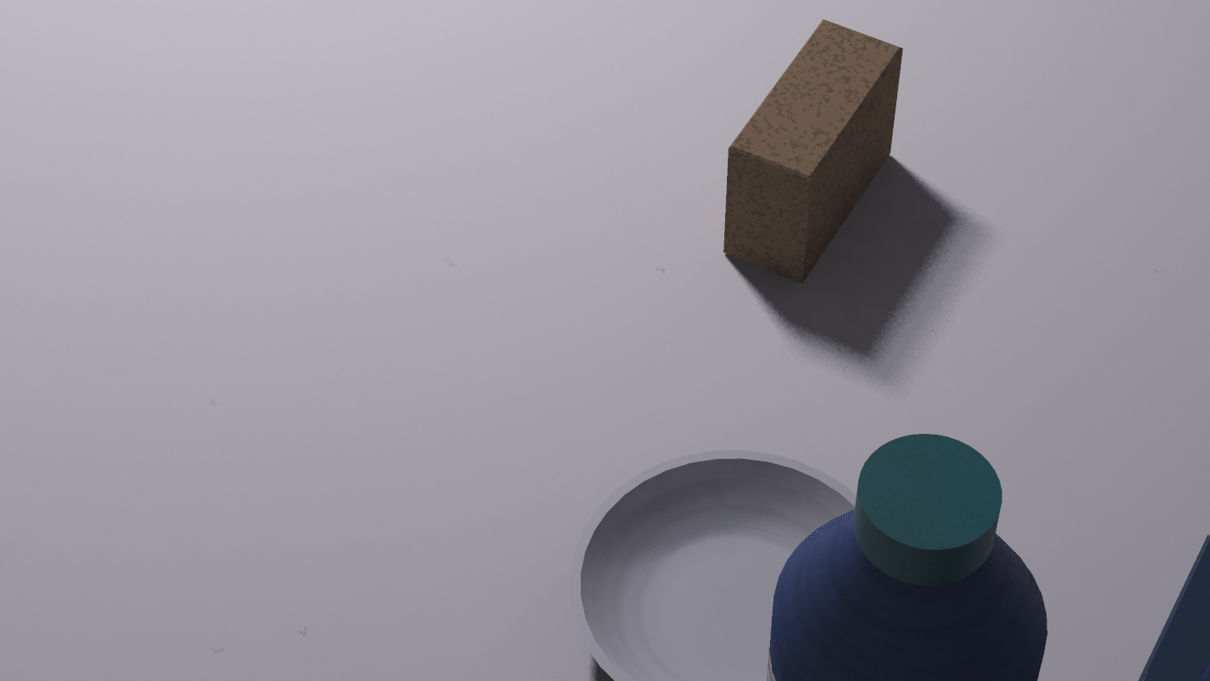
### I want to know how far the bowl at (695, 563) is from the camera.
That's 675 mm.

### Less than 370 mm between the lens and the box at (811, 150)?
No

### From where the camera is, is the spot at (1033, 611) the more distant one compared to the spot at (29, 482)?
No

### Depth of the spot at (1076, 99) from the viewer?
Close to 797 mm.

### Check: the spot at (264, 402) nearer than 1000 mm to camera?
Yes

